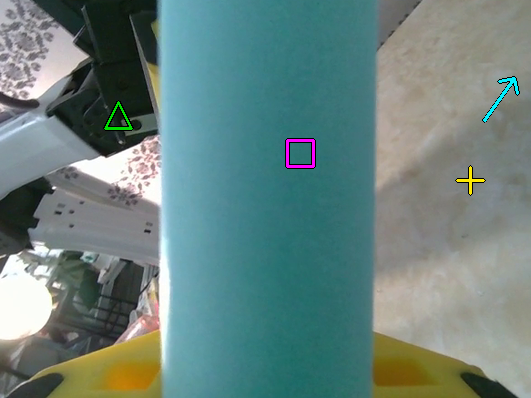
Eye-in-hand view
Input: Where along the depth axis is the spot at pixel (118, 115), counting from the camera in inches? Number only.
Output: 6.9
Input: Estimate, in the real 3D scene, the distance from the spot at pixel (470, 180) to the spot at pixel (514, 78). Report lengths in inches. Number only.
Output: 4.8
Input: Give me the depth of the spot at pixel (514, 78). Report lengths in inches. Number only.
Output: 14.9
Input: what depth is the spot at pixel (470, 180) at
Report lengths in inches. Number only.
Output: 14.5
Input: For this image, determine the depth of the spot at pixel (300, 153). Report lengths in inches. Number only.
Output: 2.2
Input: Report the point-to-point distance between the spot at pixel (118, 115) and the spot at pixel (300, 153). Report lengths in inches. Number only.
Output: 5.8
